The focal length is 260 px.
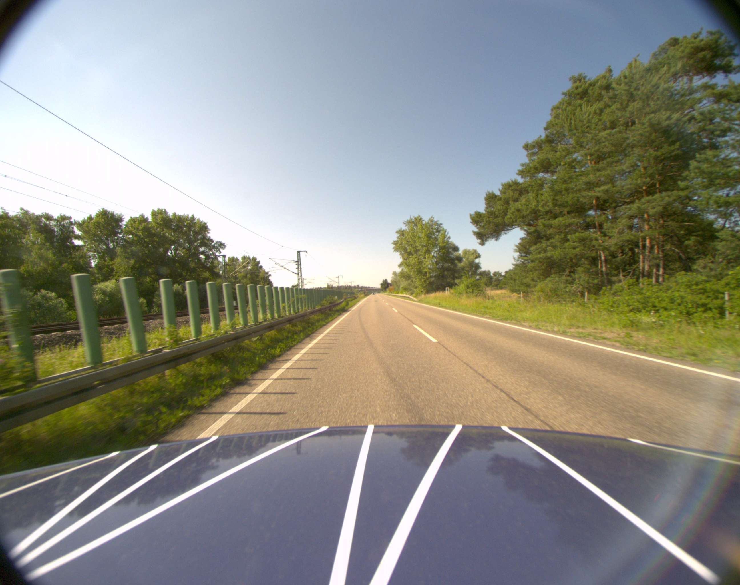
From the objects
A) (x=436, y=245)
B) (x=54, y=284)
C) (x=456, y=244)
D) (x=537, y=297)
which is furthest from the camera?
(x=456, y=244)

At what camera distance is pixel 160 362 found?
14.4 ft

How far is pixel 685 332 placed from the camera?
24.3 ft

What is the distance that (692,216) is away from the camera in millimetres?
11662

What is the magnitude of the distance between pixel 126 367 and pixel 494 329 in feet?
35.9

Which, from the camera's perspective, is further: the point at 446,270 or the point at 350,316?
the point at 446,270

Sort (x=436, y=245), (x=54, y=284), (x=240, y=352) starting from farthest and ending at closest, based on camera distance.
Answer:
(x=436, y=245)
(x=54, y=284)
(x=240, y=352)

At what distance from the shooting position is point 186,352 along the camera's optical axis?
17.2 ft

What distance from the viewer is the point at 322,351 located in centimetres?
762

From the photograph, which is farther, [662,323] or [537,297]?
[537,297]

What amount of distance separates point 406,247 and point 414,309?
48.9 metres

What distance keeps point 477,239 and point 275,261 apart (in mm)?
33044

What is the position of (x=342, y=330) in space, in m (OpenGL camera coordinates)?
(-1.28, -1.57, -11.59)

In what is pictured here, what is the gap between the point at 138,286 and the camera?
1870 inches

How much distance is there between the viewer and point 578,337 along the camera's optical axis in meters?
8.45

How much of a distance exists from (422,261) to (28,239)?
6946 cm

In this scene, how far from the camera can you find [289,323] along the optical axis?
10.4m

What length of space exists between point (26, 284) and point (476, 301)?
228 ft

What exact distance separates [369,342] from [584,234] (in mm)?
12705

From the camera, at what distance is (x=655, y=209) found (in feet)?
35.7

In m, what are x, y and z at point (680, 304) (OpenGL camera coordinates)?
(9.96, -0.29, -8.37)

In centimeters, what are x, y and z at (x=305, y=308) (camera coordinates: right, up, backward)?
(-353, -69, -1401)

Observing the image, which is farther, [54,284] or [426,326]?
[54,284]
